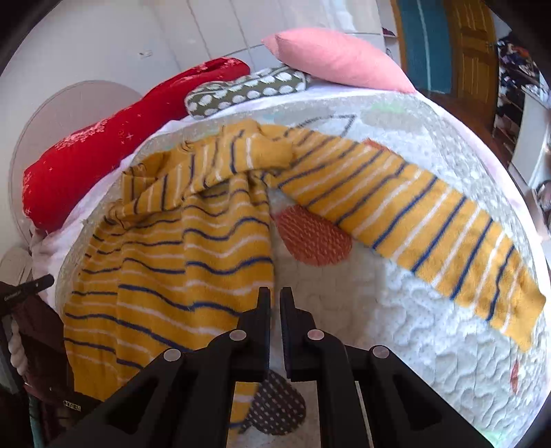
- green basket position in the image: no green basket in view
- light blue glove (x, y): not in this picture
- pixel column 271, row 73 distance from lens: 518 millimetres
